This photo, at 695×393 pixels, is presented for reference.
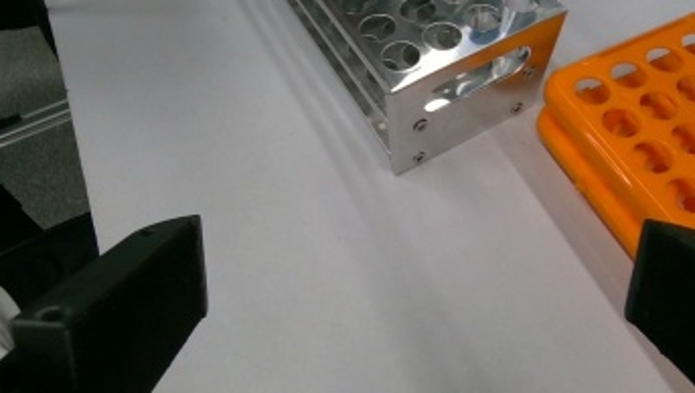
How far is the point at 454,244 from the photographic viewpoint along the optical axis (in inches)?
9.45

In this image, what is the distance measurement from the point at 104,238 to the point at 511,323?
239 millimetres

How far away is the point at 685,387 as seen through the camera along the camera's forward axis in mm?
192

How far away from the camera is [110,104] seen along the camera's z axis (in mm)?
325

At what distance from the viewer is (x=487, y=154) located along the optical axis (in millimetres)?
263

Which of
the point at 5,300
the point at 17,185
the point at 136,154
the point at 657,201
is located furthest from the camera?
the point at 17,185

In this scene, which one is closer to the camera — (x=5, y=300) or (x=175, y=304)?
(x=175, y=304)

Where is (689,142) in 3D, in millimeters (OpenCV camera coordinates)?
(165, -26, 202)

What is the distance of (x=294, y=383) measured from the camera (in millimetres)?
219

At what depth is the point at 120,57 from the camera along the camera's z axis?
347 millimetres

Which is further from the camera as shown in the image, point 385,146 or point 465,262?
point 385,146

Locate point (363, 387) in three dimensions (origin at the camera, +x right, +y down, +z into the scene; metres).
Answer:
(0.008, 0.093, 0.213)

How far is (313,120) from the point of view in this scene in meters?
0.294

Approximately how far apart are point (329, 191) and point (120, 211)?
0.131 meters

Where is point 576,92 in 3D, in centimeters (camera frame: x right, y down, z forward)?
(12.3, -5.6, 22.9)

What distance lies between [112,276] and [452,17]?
201 millimetres

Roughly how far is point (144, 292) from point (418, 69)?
0.542ft

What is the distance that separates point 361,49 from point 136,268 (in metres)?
0.172

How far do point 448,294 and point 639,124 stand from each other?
125mm

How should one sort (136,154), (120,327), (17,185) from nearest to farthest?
1. (120,327)
2. (136,154)
3. (17,185)

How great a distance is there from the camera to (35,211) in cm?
110.2

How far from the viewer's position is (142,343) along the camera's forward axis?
0.073 metres
